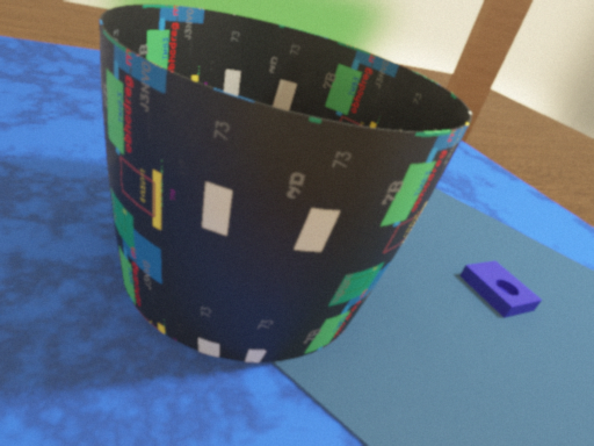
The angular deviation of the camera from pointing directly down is 59 degrees.
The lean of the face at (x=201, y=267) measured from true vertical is 6 degrees.
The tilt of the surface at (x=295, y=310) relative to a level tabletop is 83 degrees.
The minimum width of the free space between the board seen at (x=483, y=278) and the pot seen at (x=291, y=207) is 136 millimeters.
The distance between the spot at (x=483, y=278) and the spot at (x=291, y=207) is 324 millimeters.
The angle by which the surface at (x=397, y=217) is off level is 86 degrees.
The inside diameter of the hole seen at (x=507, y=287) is 26 millimeters.
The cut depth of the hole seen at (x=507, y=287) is 10 millimeters.
